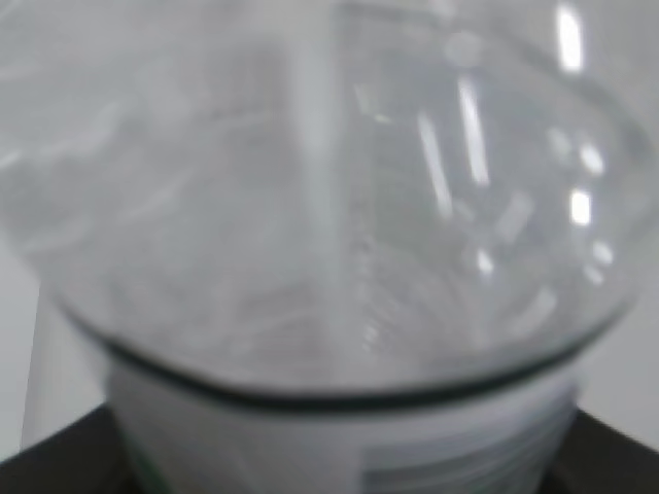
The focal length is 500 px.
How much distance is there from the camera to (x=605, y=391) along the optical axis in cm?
33.7

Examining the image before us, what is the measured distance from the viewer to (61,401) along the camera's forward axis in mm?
403

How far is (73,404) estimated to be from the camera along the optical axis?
0.41 m

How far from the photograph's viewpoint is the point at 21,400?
15.40 inches

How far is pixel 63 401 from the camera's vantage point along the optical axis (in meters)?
0.40

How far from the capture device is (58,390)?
0.40m

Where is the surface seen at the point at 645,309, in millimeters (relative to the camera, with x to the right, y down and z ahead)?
(210, 54, 343)

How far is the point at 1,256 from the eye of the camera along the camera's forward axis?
0.39 m

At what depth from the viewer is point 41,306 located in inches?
16.56

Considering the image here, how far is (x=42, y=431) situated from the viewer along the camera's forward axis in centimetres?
39.7

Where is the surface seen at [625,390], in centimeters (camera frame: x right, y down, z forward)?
(19.3, 10.7, 33.5)
